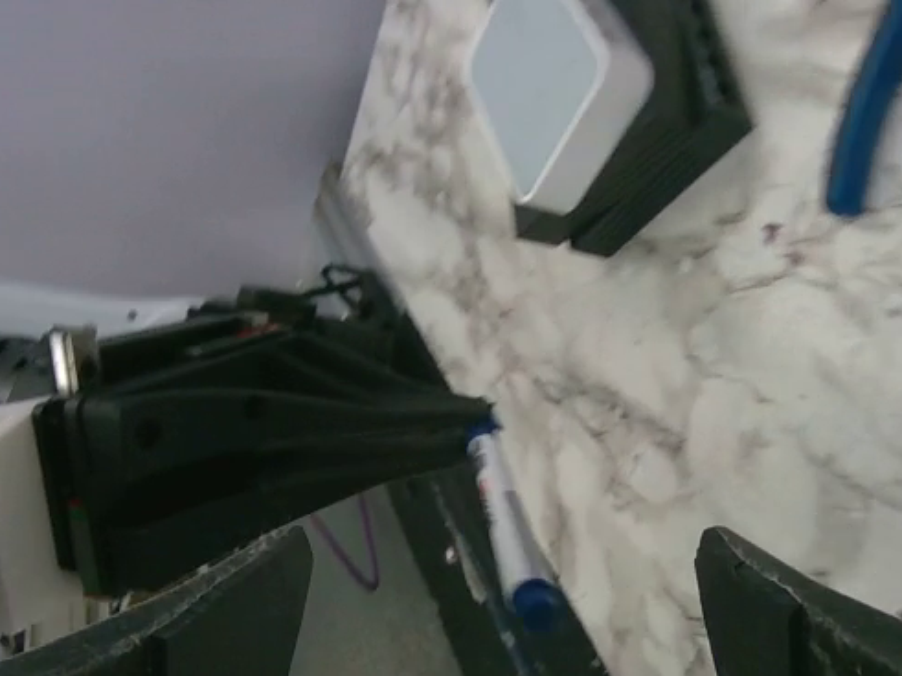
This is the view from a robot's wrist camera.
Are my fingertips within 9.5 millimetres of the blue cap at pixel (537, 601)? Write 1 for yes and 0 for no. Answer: 0
